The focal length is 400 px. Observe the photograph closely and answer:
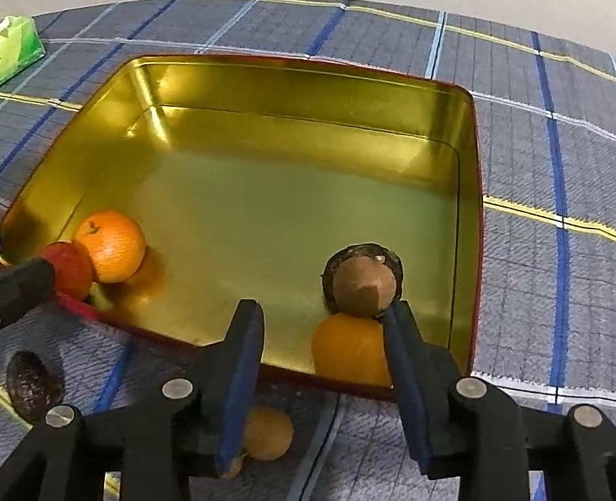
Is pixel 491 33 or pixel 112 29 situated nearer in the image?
pixel 491 33

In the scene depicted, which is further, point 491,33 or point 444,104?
point 491,33

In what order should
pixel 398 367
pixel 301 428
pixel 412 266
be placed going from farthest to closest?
pixel 412 266
pixel 301 428
pixel 398 367

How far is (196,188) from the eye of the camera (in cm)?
24.2

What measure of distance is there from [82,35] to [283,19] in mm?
257

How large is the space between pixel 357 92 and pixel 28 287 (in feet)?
0.69

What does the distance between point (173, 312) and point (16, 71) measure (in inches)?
15.55

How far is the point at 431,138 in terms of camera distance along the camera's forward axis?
251mm

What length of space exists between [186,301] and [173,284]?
13 mm

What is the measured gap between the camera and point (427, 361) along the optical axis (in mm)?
90

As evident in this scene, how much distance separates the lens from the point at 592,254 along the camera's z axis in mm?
203

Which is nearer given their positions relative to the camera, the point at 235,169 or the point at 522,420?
the point at 522,420

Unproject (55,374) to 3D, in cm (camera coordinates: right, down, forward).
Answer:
(-13.7, 7.1, 18.2)

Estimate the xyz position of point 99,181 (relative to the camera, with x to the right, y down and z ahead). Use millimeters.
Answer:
(-145, -45, 249)

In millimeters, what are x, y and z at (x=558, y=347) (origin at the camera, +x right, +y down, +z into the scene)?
(129, 54, 177)

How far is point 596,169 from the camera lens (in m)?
0.24

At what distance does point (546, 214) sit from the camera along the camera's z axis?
221 millimetres

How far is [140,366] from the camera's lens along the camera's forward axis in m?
0.18

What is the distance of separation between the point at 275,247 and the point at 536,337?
148mm

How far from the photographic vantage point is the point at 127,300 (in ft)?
0.67

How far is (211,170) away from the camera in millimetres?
249

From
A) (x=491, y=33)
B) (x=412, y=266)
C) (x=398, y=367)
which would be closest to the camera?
(x=398, y=367)

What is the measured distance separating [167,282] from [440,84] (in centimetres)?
19.2
